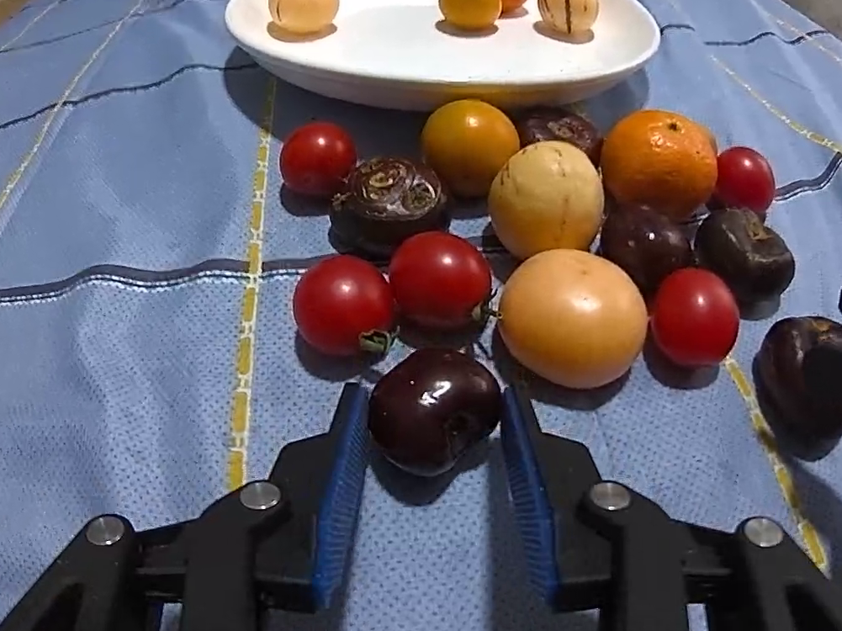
[request] i wonder if the glossy dark plum is wider than 0.05 metres
(Y/N)
[reply] N
[request] From the blue tablecloth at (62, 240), how far is the glossy dark plum at (434, 410), in metres?
[reply] approx. 0.183 metres
